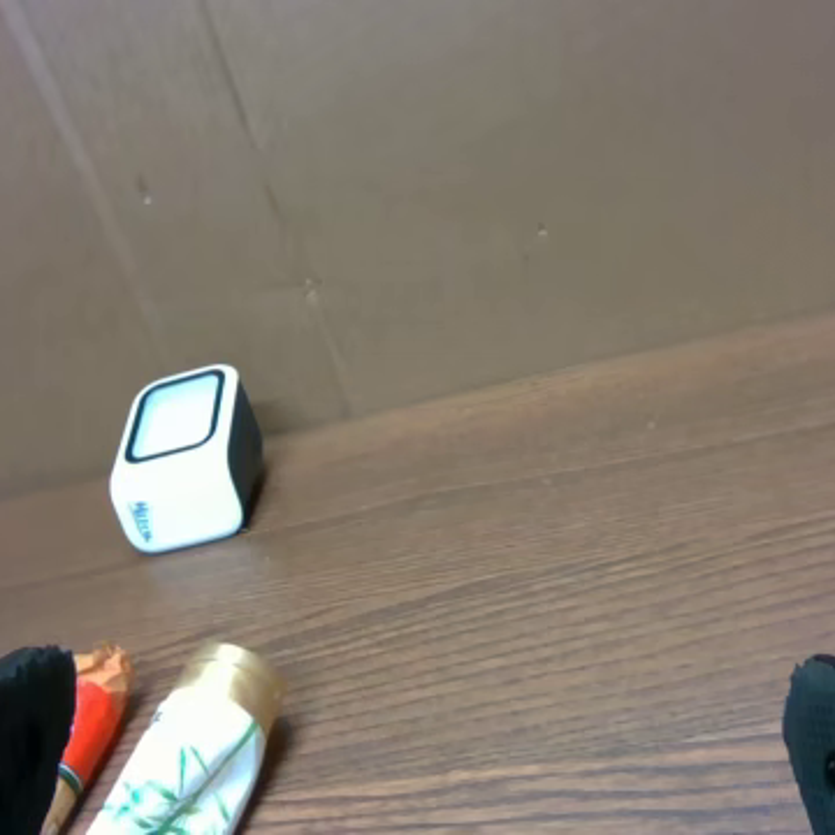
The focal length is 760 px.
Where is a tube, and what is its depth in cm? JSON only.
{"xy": [182, 792], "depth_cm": 28.3}
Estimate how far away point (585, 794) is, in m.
0.281
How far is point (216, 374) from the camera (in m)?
0.581
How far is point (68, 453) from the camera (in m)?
0.716
